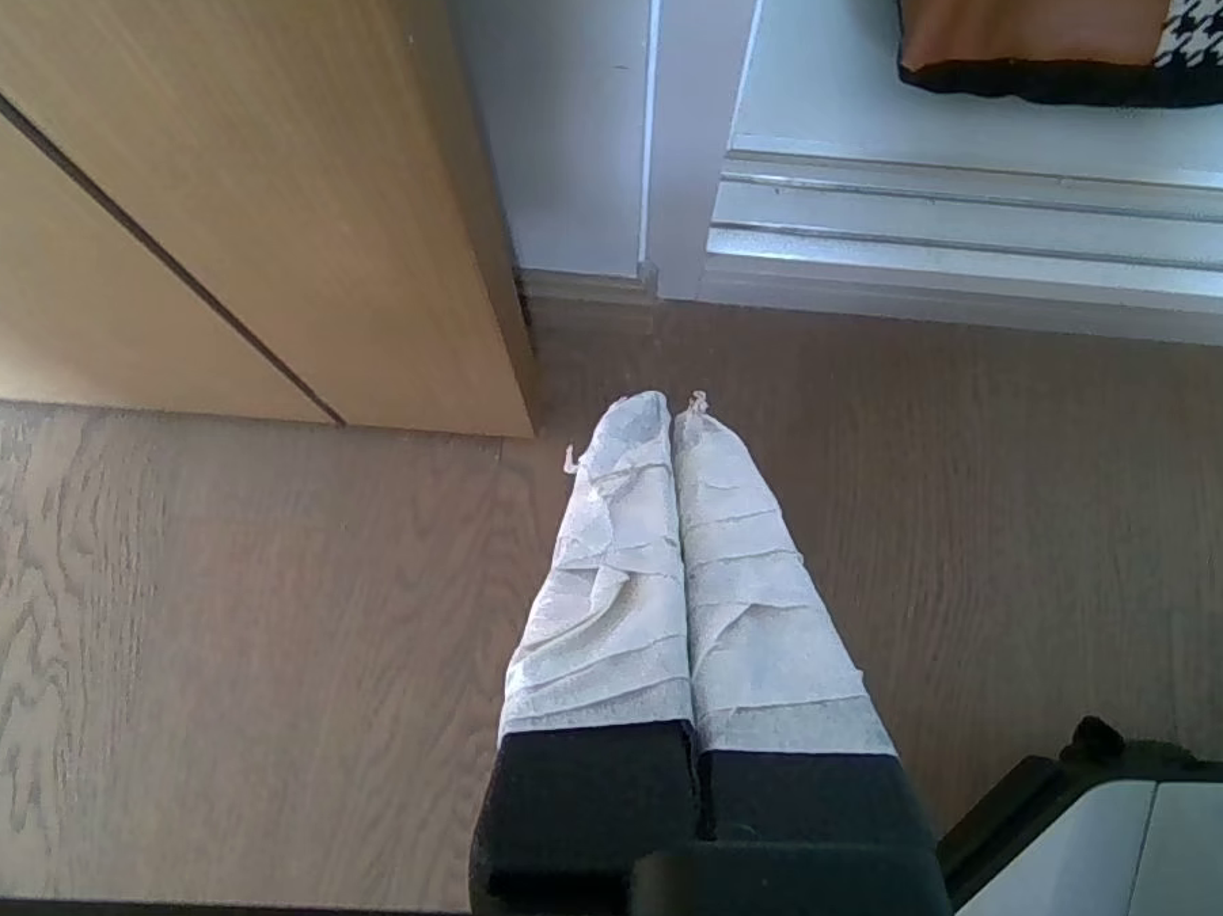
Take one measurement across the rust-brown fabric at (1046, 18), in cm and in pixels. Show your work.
Real size: about 17.3 cm
Endpoints: (903, 18), (1163, 18)
Apparent size = 1163 - 903 = 260 px
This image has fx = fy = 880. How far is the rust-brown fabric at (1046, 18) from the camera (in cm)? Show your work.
Distance from the camera = focal length * real size / apparent size = 880 * 17.3 / 260 = 58.6 cm
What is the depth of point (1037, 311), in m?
0.70
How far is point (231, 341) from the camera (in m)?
0.52
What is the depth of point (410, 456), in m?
0.71
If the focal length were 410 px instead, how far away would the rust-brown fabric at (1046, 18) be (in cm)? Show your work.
Distance from the camera = focal length * real size / apparent size = 410 * 17.3 / 260 = 27.3 cm
